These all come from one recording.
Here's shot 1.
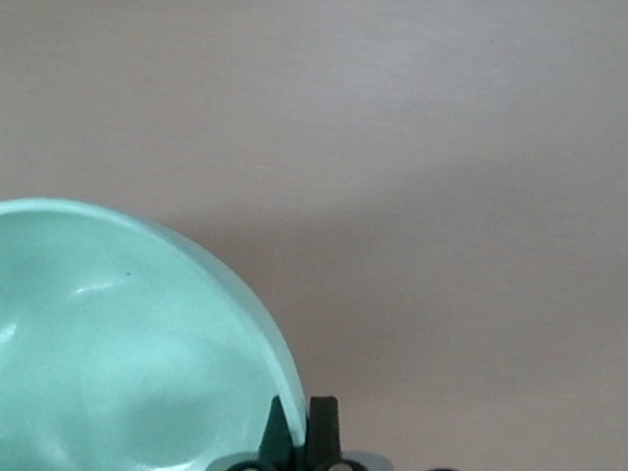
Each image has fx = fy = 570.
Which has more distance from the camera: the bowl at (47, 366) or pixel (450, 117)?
pixel (450, 117)
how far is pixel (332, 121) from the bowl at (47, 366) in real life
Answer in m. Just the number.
0.183
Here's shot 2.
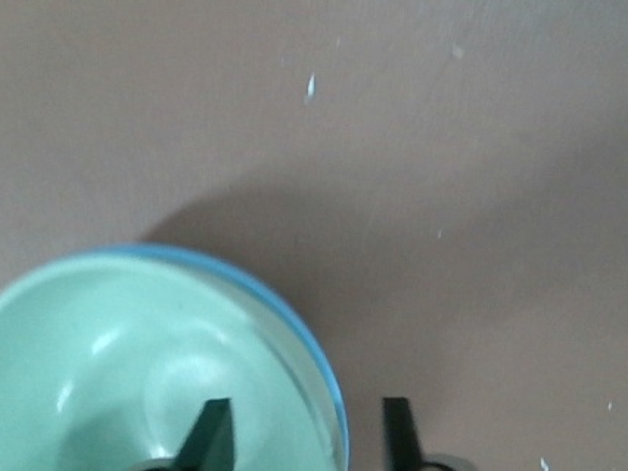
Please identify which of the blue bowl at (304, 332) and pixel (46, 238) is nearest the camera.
blue bowl at (304, 332)
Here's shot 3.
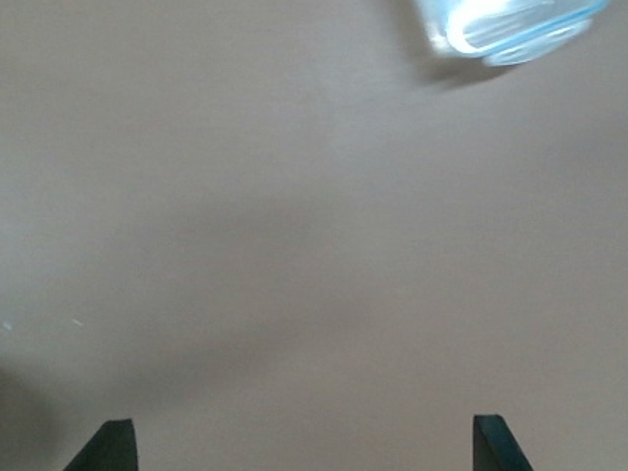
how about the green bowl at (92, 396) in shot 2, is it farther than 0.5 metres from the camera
No
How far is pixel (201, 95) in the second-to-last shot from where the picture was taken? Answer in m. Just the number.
0.229
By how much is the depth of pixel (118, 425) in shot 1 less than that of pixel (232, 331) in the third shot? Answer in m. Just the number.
0.332
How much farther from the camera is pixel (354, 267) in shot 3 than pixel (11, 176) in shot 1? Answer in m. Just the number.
0.200
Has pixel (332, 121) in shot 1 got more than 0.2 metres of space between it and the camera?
Yes
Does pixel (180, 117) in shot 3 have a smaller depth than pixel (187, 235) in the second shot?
No
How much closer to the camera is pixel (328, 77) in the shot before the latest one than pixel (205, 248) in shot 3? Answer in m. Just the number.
0.285
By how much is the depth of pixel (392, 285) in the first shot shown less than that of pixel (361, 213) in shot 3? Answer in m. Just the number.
0.188
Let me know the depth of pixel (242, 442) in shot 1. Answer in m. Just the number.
0.185
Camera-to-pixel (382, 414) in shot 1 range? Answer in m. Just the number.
0.328
